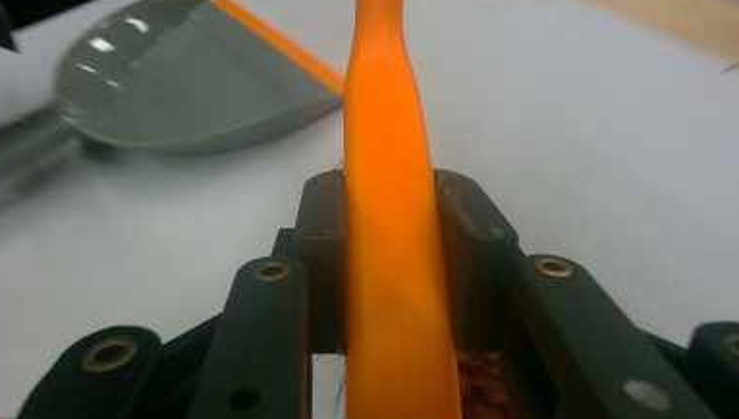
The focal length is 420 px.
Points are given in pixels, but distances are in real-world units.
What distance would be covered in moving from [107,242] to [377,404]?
0.681 feet

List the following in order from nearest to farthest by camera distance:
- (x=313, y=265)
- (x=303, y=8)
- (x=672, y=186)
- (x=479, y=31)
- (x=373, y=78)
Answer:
(x=313, y=265)
(x=373, y=78)
(x=672, y=186)
(x=479, y=31)
(x=303, y=8)

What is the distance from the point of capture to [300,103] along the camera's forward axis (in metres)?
0.239

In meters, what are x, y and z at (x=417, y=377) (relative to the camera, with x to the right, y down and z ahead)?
(0.009, 0.031, 0.077)

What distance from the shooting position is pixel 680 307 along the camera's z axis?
18.3cm

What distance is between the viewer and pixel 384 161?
0.097 metres

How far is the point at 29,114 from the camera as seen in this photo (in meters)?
0.235

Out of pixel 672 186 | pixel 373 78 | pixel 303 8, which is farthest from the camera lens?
pixel 303 8

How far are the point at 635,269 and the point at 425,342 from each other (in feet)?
0.520

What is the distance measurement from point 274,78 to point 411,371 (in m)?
0.245

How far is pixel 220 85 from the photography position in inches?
11.16

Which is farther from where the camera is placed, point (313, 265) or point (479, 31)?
point (479, 31)

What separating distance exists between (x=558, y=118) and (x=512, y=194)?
0.209ft

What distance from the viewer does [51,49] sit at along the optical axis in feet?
1.088

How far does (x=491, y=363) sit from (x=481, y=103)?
156mm

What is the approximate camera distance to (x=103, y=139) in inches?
8.81

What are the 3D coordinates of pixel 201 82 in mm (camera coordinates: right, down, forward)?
(-117, -89, 287)

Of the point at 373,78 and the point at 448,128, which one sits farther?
the point at 448,128

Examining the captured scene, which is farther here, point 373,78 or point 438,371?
point 373,78

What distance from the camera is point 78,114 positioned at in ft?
0.795

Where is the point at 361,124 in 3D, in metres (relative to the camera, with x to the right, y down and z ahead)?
(-0.002, -0.020, 0.101)

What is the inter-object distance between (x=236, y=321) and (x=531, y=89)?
0.252 metres

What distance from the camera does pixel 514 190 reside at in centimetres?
22.2
